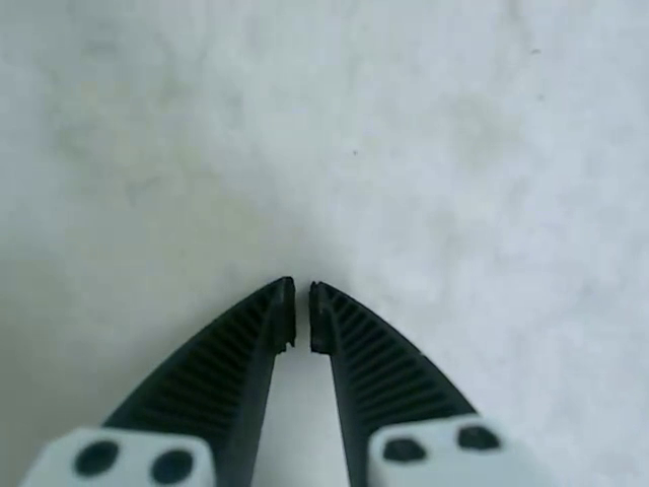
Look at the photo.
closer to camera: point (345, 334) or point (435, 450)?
Point (435, 450)
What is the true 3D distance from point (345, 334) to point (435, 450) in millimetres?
About 37 mm
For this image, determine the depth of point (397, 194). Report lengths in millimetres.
About 129 mm
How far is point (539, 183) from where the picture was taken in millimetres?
About 129 mm
